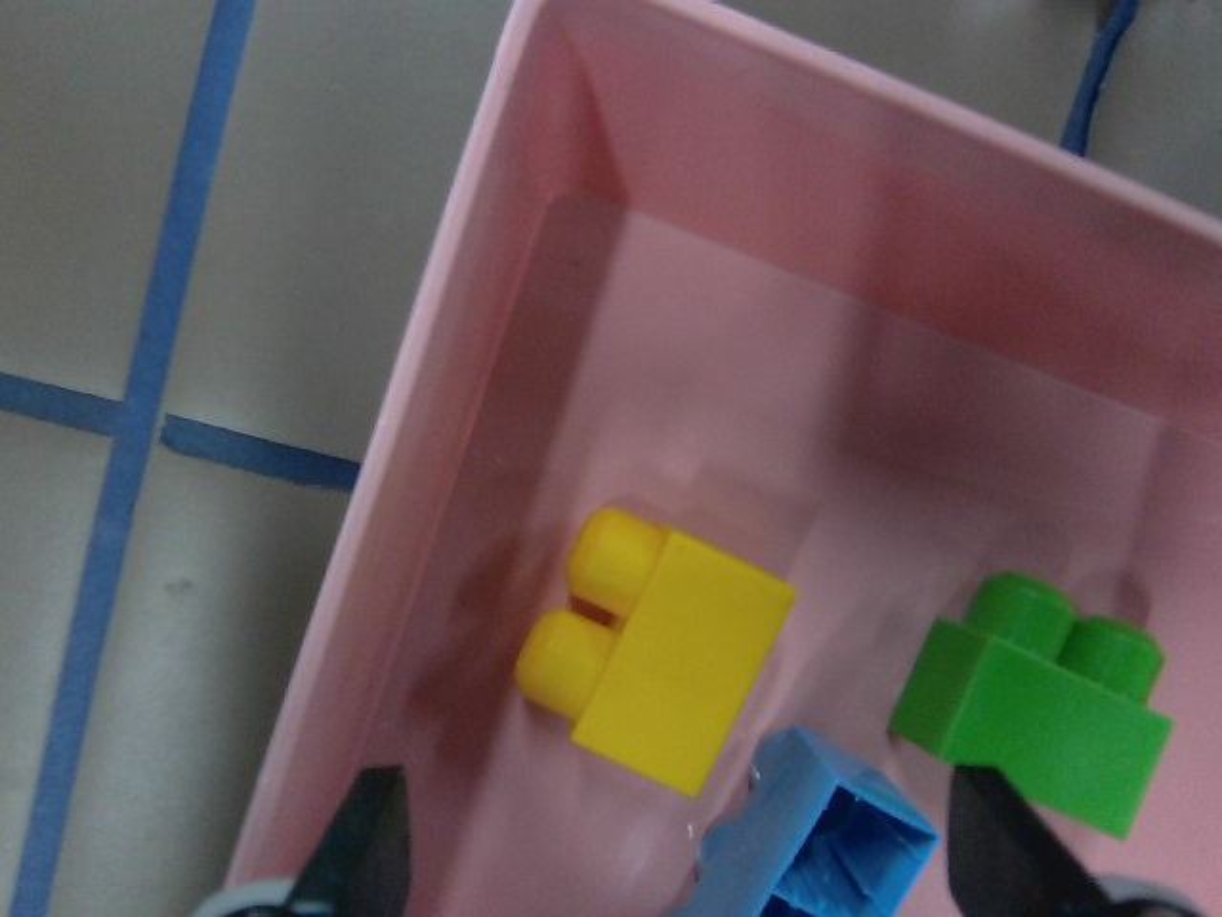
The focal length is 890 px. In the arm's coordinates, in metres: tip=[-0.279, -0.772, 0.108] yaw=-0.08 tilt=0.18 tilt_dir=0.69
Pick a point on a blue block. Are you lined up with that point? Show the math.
Blue block: at (827, 845)
Where the gripper would land: (629, 683)
Offset right in the picture: about 0.055 m
Offset up in the picture: about -0.050 m
Picture right, in the arm's axes = (cos(yaw), sin(yaw)) = (cos(-0.08), sin(-0.08)) = (0.997, -0.080)
Picture up, in the arm's axes = (-sin(yaw), cos(yaw)) = (0.080, 0.997)
Move = offset right * picture right + offset up * picture up = 0.055 * (0.997, -0.080) + (-0.050) * (0.080, 0.997) = (0.051, -0.054) m
New position = tip + move = (-0.279, -0.772) + (0.051, -0.054) = (-0.228, -0.826) m
Distance to move = sqrt(0.051^2 + (-0.054)^2) = 0.074 m
Lined up (within 0.02 m)? 0.074 >= 0.02, so no
